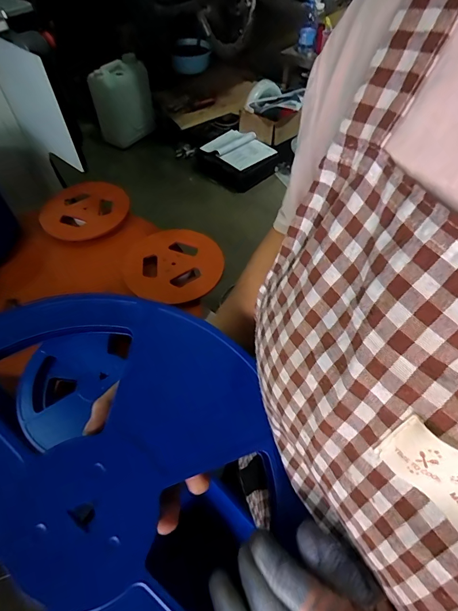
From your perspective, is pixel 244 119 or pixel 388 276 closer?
pixel 388 276

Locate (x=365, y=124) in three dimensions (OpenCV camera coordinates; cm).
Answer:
(6.7, -8.9, 17.6)

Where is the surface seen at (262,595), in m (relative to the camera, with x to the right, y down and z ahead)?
(0.021, 0.184, 0.226)

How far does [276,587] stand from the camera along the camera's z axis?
21.8 cm

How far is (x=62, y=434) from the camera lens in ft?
2.14

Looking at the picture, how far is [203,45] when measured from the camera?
2102mm

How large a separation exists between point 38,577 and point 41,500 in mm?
43

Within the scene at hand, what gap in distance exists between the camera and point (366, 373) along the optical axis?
0.16 meters

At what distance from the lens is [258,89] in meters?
1.89

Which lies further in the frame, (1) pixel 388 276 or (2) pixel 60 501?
(2) pixel 60 501

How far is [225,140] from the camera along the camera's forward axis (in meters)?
1.93

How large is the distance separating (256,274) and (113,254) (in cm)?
73.2

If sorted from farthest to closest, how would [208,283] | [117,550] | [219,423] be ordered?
[208,283], [219,423], [117,550]

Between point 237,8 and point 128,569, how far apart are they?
2403 millimetres

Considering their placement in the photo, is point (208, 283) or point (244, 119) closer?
point (208, 283)

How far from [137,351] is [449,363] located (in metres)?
0.23

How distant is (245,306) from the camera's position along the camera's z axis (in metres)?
0.36

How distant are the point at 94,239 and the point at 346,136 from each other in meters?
0.96

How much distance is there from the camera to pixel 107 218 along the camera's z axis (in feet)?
3.52

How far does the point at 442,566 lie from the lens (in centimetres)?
14.7

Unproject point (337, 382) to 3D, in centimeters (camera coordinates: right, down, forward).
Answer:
(5.3, 3.8, 17.4)

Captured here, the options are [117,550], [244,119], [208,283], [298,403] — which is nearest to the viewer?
[298,403]

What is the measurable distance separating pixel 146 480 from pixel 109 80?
202.8cm
